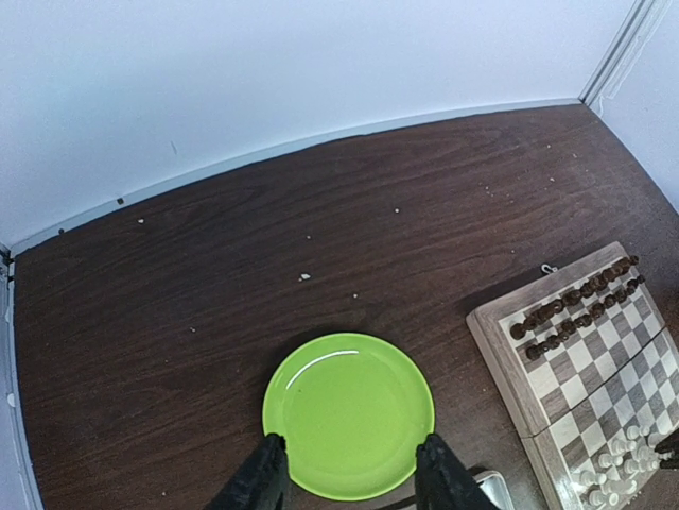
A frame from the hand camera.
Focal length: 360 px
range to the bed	no bed in view
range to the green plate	30.1 cm
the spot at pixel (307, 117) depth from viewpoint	44.8 cm
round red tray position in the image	no round red tray in this image
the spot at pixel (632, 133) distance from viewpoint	61.0 cm
